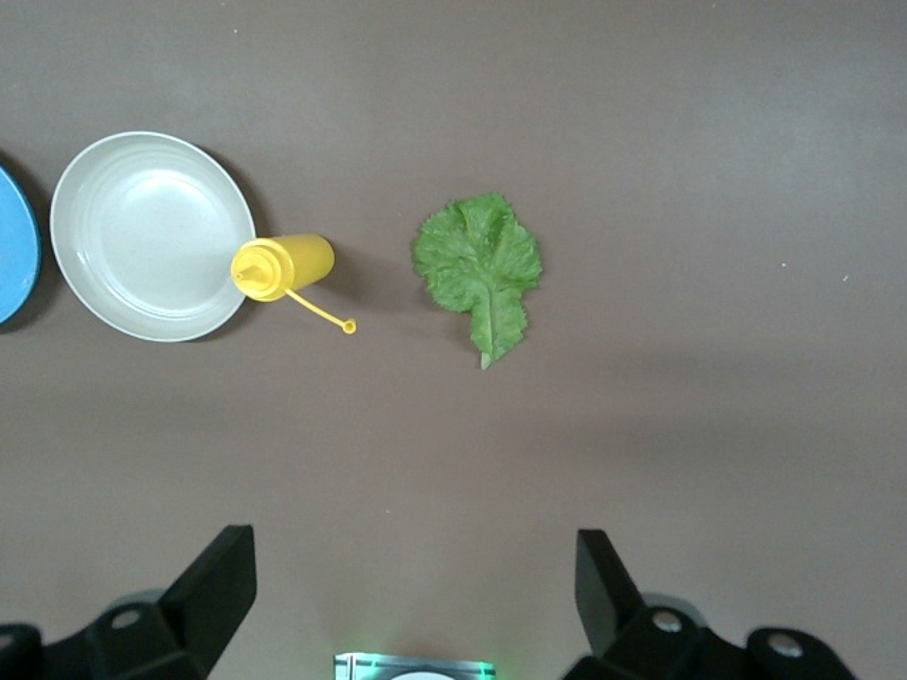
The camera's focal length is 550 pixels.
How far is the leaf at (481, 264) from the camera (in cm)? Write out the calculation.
Physical size ≈ 13.9 cm
Opposite edges: (442, 210), (525, 326)
Size in the image = sqrt((525 - 442)^2 + (326 - 210)^2) = 143 px
Distance from the camera = focal length * physical size / size in the image = 550 * 13.9 / 143 = 53.5 cm
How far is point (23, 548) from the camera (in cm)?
63.4
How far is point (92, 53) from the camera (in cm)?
50.7
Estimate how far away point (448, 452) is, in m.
0.594
